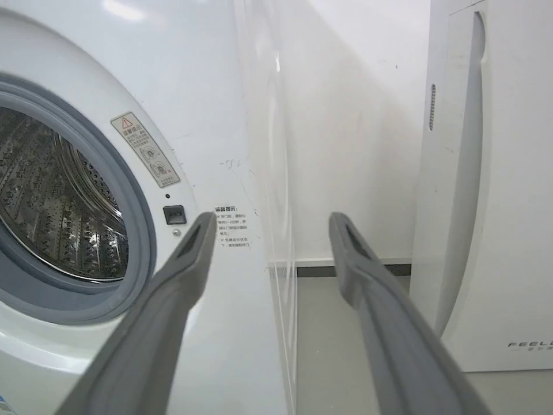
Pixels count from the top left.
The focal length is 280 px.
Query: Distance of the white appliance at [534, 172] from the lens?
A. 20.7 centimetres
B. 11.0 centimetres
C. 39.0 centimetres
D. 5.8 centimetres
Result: C
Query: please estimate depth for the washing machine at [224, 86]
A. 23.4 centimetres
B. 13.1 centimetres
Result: A
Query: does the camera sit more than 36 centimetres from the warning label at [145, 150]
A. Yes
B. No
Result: B
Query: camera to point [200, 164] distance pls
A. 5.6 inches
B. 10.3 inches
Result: B
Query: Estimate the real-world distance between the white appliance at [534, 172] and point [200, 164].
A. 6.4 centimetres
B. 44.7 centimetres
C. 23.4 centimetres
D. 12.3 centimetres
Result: B
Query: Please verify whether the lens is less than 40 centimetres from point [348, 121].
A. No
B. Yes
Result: A
